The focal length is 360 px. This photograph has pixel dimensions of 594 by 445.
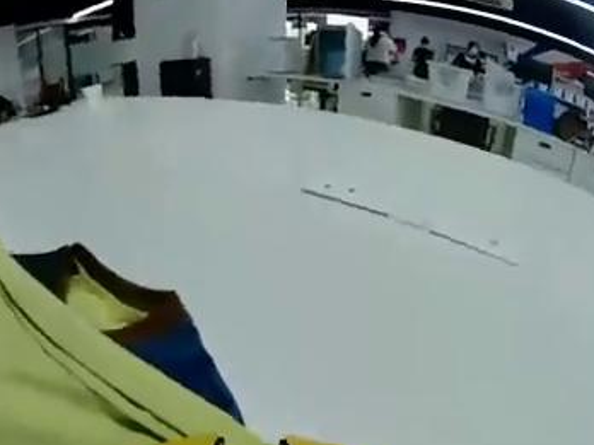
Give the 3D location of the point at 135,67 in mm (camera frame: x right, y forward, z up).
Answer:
(-1524, 3113, 1610)

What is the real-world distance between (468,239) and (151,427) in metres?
0.391

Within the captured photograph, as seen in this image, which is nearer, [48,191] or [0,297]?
[0,297]

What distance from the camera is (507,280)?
1.099ft

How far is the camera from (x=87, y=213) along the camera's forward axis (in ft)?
1.327

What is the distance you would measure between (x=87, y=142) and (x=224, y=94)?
225.7 cm

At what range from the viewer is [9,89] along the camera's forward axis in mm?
4625

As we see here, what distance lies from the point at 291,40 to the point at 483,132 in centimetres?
176.5

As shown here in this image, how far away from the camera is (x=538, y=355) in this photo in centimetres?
24.0

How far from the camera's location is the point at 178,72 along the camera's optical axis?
2568 mm

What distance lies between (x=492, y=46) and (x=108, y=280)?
7.107m

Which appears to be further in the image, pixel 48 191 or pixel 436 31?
pixel 436 31

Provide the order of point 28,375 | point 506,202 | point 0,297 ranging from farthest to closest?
point 506,202
point 0,297
point 28,375

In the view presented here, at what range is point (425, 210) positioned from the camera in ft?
1.543

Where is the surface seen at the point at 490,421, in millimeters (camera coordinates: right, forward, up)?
(132, 185, -122)

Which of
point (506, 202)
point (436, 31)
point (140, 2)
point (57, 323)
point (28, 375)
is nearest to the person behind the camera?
point (28, 375)

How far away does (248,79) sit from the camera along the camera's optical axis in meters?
2.840

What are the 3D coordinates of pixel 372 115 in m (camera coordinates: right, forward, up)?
(0.503, 2.270, 0.712)

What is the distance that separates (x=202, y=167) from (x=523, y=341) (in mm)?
497

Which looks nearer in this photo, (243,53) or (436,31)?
(243,53)

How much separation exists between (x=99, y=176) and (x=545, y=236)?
0.701 m

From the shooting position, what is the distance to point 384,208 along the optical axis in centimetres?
45.9

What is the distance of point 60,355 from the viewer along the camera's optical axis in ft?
0.631
